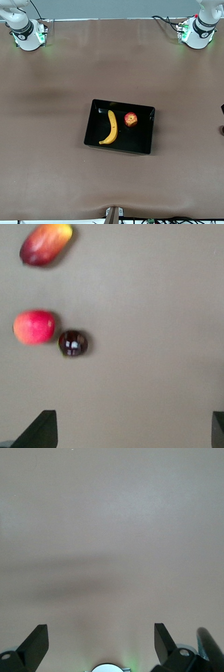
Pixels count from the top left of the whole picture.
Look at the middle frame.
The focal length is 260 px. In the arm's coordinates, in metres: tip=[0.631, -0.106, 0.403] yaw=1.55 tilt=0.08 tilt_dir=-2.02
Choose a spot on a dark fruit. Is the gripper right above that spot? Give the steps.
Dark fruit: at (73, 343)
Where the gripper would land: (159, 343)
Error right in the image: about -0.172 m
Error up in the image: about 0.008 m
Image right, in the arm's axes = (cos(yaw), sin(yaw)) = (cos(1.55), sin(1.55)) = (0.021, 1.000)
Image up, in the arm's axes = (-sin(yaw), cos(yaw)) = (-1.000, 0.021)
Move = error right * image right + error up * image up = -0.172 * (0.021, 1.000) + 0.008 * (-1.000, 0.021) = (-0.012, -0.172) m
Goal = tip + move = (0.631, -0.106) + (-0.012, -0.172) = (0.619, -0.278) m
Length of the move = sqrt((-0.012)^2 + (-0.172)^2) = 0.172 m
Lined up (within 0.02 m)? 0.172 >= 0.02, so no
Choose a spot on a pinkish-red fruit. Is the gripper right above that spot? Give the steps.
Pinkish-red fruit: at (34, 327)
Where the gripper would land: (159, 343)
Error right in the image: about -0.244 m
Error up in the image: about 0.042 m
Image right, in the arm's axes = (cos(yaw), sin(yaw)) = (cos(1.55), sin(1.55)) = (0.021, 1.000)
Image up, in the arm's axes = (-sin(yaw), cos(yaw)) = (-1.000, 0.021)
Move = error right * image right + error up * image up = -0.244 * (0.021, 1.000) + 0.042 * (-1.000, 0.021) = (-0.047, -0.243) m
Goal = tip + move = (0.631, -0.106) + (-0.047, -0.243) = (0.584, -0.349) m
Length of the move = sqrt((-0.047)^2 + (-0.243)^2) = 0.248 m
Lined up (within 0.02 m)? 0.248 >= 0.02, so no
